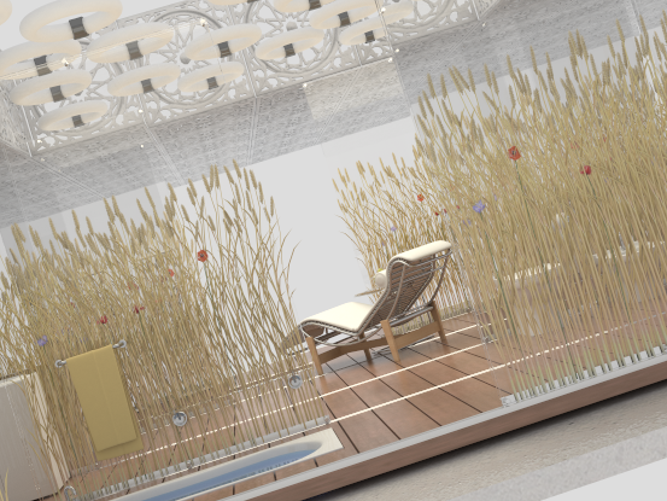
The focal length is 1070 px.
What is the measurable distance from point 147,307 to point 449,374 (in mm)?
2008

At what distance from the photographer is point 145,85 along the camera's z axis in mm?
6506

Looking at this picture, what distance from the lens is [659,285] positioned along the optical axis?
5481mm

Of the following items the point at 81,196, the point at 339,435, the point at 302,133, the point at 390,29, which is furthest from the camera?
the point at 302,133

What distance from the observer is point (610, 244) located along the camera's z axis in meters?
5.47

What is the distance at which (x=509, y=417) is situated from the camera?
213 inches

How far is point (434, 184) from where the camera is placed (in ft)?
17.7

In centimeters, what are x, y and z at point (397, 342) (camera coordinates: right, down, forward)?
(51, 73, 853)

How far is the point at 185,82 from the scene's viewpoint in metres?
6.53

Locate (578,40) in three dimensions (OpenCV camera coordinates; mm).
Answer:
(1254, -1075, 5471)

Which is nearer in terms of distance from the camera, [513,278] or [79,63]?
[513,278]

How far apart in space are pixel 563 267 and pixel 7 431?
12.6ft

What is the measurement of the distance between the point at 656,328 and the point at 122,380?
3.08 metres

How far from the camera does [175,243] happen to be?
21.3 ft

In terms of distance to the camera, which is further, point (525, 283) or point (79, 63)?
point (79, 63)

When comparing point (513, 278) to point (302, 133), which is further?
point (302, 133)

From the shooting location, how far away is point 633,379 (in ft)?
18.0

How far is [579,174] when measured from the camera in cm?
546

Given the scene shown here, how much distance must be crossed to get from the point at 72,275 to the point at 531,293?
9.09ft

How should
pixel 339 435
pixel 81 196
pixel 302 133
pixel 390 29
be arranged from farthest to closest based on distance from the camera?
1. pixel 302 133
2. pixel 81 196
3. pixel 339 435
4. pixel 390 29

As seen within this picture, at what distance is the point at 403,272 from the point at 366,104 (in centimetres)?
269

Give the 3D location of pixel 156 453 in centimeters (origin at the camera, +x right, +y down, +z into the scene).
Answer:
(-107, 122, 647)

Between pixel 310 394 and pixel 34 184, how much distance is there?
82.8 inches
